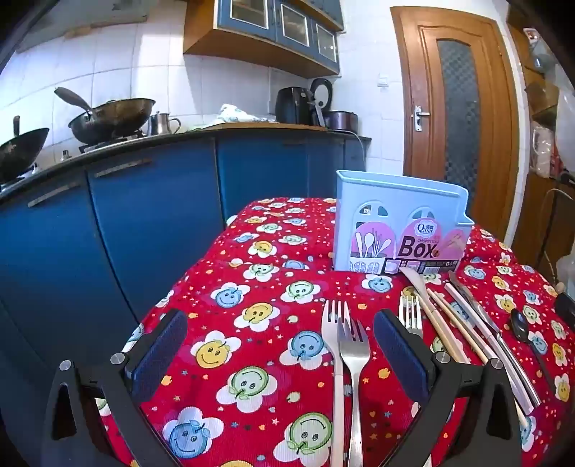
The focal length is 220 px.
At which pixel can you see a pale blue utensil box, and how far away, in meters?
(399, 223), 0.215 meters

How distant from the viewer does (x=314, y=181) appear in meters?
1.035

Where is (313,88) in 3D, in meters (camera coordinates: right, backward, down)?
(0.215, -1.236, -1.088)

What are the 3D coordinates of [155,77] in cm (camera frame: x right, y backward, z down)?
(-61.0, -69.8, -81.0)

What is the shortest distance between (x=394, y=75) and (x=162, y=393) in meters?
1.801

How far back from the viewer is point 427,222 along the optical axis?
20.8cm

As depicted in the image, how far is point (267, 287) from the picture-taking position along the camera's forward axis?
0.234 metres

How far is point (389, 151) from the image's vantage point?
1335 millimetres

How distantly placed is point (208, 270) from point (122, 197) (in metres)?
0.377

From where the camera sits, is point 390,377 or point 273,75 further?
point 273,75

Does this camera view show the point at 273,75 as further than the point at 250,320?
Yes

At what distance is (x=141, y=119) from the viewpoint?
542mm

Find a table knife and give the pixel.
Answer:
(482, 316)

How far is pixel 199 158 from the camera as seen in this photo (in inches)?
22.19

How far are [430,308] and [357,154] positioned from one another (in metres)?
1.372

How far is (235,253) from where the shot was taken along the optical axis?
31.0 cm

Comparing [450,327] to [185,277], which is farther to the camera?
[185,277]

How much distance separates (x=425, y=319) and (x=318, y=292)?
0.369ft

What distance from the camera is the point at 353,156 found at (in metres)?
1.284
